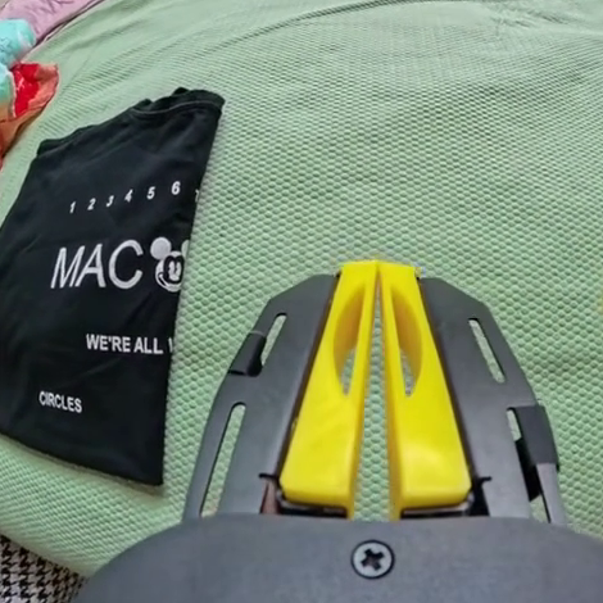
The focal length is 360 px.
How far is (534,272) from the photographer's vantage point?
264mm

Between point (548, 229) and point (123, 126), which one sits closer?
point (548, 229)

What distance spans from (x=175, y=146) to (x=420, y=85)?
27.4cm

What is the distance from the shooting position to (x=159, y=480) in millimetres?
291

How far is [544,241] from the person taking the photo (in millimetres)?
270

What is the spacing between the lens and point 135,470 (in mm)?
295

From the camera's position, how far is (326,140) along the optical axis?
34.8 centimetres

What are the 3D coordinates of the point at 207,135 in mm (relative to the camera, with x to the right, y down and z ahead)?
(-104, -169, 354)

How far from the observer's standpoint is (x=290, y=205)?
333mm

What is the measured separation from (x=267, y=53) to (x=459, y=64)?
0.817ft

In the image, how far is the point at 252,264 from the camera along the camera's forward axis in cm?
32.3

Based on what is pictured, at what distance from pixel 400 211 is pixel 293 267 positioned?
10.8 centimetres

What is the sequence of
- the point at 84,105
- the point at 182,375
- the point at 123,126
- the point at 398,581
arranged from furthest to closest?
the point at 84,105, the point at 123,126, the point at 182,375, the point at 398,581

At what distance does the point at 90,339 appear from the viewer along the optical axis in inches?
12.60

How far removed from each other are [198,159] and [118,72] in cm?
34.1

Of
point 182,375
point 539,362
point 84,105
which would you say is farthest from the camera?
point 84,105

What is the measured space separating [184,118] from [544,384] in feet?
1.396

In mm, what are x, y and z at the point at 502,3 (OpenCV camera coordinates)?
(286, -472, 387)

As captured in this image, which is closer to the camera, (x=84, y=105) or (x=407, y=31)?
(x=407, y=31)

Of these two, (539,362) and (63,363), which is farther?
(63,363)

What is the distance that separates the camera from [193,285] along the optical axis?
0.330 metres

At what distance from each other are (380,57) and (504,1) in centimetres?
27.5

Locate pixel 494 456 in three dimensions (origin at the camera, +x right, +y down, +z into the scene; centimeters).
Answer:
(3.8, 3.3, 6.3)
